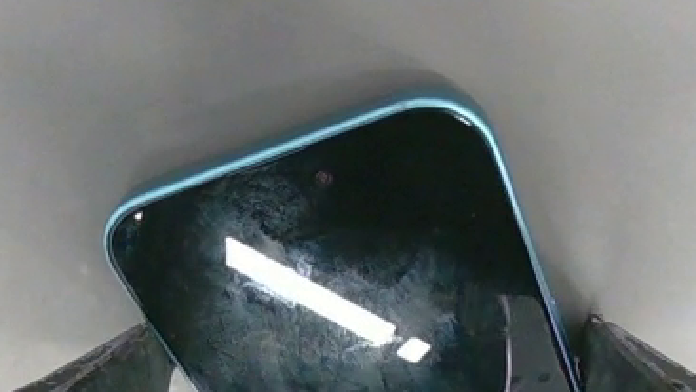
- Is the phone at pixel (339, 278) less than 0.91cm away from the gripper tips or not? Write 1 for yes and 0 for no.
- 0
